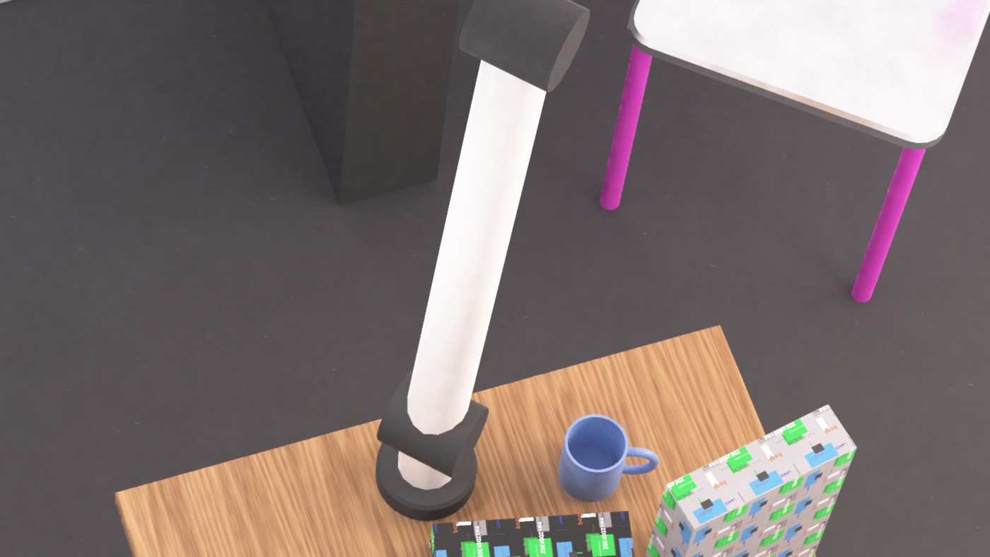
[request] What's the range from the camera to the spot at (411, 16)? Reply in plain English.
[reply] The picture puts the spot at (411, 16) at a depth of 4.62 meters.
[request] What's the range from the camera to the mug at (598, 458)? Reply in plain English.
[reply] The picture puts the mug at (598, 458) at a depth of 3.84 meters.
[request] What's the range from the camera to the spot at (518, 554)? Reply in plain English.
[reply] The picture puts the spot at (518, 554) at a depth of 3.73 meters.
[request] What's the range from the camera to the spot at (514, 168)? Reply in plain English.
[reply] The picture puts the spot at (514, 168) at a depth of 3.29 meters.
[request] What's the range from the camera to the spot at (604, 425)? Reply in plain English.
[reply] The picture puts the spot at (604, 425) at a depth of 3.80 meters.
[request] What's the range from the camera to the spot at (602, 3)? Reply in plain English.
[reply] The picture puts the spot at (602, 3) at a depth of 5.21 meters.
